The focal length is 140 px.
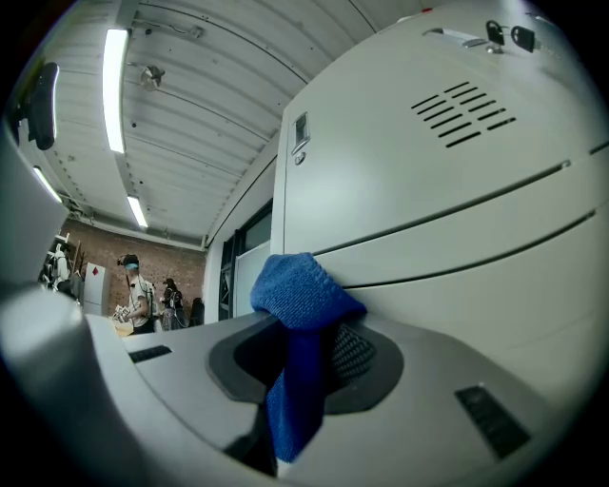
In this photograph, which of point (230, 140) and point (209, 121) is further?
point (230, 140)

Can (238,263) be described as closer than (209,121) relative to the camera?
No

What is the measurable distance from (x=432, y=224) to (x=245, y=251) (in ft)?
9.521

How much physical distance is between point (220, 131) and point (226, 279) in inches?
115.56

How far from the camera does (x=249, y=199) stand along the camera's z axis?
200.3cm

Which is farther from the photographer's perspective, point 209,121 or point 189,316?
point 189,316

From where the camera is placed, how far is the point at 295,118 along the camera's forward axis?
25.2 centimetres

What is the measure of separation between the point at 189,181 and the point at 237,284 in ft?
6.406

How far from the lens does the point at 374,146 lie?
10.7 centimetres

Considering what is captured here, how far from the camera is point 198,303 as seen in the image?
3.199 m

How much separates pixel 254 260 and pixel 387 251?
2.167m

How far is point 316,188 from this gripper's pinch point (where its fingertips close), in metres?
0.117

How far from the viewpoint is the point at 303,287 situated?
0.277 feet

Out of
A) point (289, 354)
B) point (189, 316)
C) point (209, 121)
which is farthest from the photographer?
point (189, 316)

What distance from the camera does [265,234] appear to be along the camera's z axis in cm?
211.5

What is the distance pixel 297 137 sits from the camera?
21.8cm

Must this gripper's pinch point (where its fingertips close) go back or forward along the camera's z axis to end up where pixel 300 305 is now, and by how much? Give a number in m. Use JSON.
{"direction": "back", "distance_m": 0.026}

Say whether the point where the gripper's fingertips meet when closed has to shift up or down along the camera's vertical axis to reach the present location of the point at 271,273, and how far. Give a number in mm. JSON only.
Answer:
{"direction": "up", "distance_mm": 28}

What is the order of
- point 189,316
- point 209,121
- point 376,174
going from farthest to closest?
point 189,316 → point 209,121 → point 376,174

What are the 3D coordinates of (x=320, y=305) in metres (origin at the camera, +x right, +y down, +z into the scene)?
(0.008, 0.040, 0.079)

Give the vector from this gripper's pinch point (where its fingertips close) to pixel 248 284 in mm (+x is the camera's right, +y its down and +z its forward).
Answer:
(-881, 666, 1956)

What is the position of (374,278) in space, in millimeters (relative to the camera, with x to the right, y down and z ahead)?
(45, 27, 89)

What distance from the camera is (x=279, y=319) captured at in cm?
7.8

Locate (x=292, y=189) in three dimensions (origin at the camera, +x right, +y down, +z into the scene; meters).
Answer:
(-0.019, -0.065, 0.186)

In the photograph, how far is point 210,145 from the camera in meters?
1.336

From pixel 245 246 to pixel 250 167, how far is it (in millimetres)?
1546

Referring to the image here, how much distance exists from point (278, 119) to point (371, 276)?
1693mm
